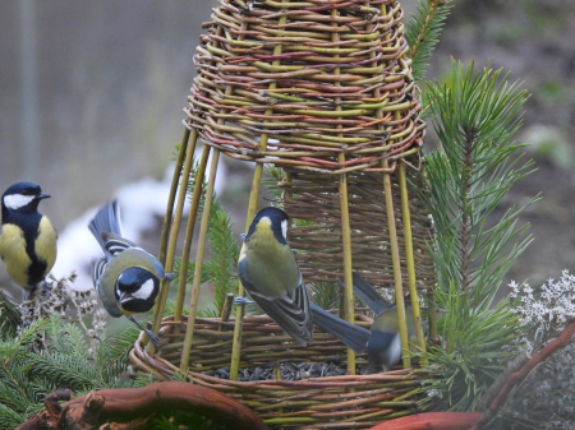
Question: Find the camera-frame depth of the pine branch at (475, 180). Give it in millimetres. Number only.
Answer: 882

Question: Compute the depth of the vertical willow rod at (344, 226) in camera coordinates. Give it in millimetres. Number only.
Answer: 827

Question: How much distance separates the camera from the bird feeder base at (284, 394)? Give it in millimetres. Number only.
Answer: 813

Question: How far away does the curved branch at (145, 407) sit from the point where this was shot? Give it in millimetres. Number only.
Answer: 774

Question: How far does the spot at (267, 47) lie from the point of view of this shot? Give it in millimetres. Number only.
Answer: 826

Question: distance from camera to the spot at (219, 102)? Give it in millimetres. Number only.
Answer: 837

